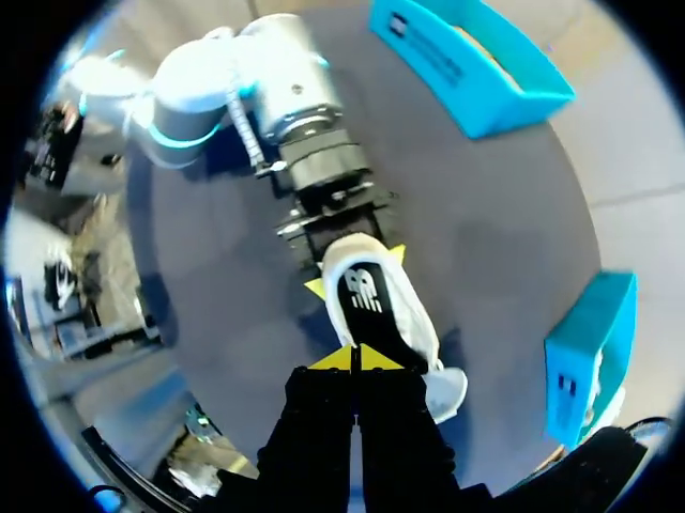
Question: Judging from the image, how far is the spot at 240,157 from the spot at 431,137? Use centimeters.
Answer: 30.1cm.

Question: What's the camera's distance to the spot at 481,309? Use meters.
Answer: 0.308m.

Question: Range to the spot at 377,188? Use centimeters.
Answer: 23.3cm.

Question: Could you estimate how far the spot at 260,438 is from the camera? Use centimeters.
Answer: 28.3cm.

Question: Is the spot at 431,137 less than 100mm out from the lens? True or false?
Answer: False.

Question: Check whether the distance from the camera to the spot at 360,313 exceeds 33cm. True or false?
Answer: False.

